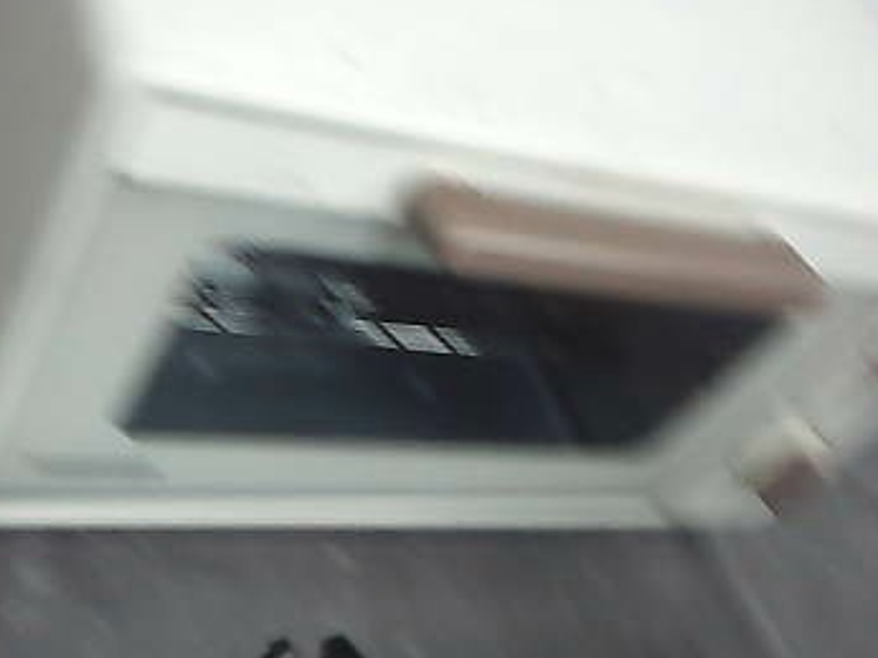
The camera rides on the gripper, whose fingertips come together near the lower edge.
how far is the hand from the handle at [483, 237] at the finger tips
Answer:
0.163 m
